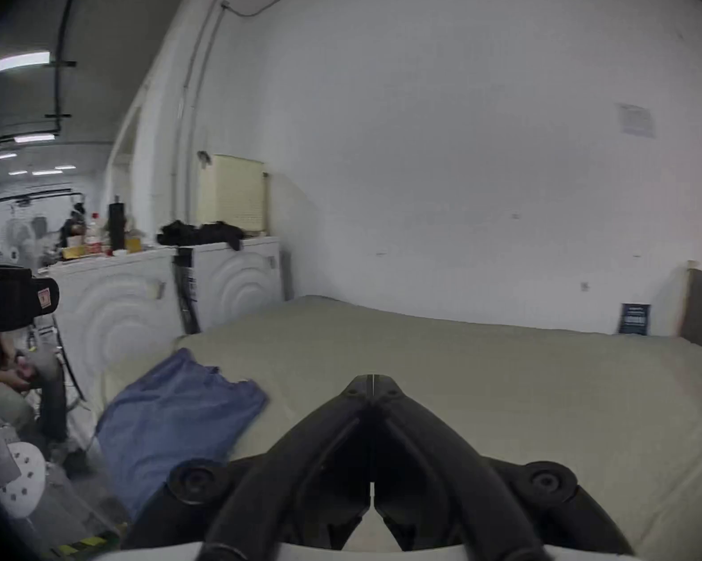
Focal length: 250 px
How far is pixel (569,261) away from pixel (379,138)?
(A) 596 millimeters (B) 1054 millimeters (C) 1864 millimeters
B
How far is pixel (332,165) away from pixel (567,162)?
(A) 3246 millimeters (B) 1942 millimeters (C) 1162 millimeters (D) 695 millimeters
C
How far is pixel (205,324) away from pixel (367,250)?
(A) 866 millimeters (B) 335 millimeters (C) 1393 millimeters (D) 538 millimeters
A
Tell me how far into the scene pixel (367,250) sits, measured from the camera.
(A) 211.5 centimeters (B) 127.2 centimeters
B
